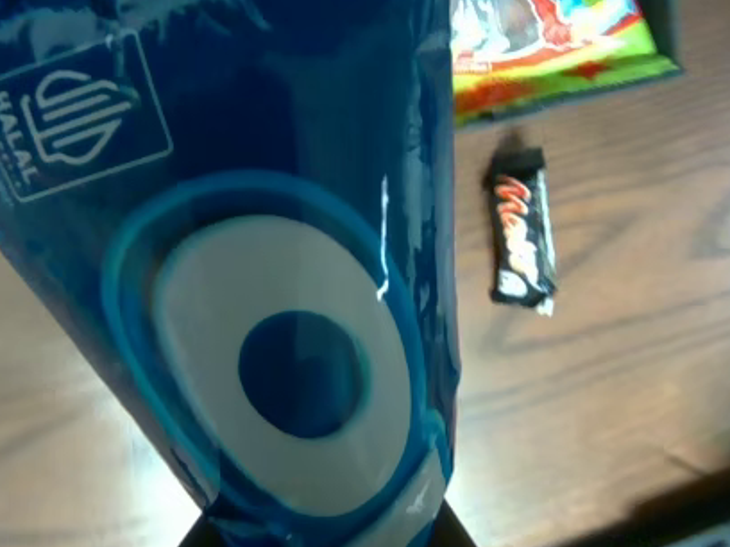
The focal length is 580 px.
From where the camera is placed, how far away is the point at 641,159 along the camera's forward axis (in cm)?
32.5

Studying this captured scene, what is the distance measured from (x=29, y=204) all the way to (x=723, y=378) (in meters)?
0.421

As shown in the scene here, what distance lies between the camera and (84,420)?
28.2cm

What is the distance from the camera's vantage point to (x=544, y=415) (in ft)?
1.153

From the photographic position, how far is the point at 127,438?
0.950 feet

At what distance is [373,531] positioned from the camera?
0.197 ft

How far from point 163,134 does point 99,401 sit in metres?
0.267

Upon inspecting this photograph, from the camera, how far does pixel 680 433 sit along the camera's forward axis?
382mm

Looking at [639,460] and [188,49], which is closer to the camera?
[188,49]

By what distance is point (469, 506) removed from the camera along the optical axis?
35.5 centimetres

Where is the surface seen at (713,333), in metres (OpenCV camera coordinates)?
(0.211, 0.037, 0.367)

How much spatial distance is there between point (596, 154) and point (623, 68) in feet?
0.322

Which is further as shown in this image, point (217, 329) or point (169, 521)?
point (169, 521)

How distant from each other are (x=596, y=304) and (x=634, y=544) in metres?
0.166

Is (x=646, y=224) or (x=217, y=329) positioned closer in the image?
(x=217, y=329)

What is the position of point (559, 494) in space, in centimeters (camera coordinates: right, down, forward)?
(12.1, 13.9, 36.9)

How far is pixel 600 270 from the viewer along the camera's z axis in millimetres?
336

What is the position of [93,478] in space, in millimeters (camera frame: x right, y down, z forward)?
(-141, 107, 290)

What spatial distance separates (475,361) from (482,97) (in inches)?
6.41

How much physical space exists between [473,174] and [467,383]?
117 mm

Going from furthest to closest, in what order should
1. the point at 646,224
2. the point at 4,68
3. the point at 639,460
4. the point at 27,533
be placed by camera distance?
the point at 639,460, the point at 646,224, the point at 27,533, the point at 4,68

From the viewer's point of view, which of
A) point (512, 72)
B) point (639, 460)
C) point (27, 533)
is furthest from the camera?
point (639, 460)

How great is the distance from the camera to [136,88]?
0.171 feet
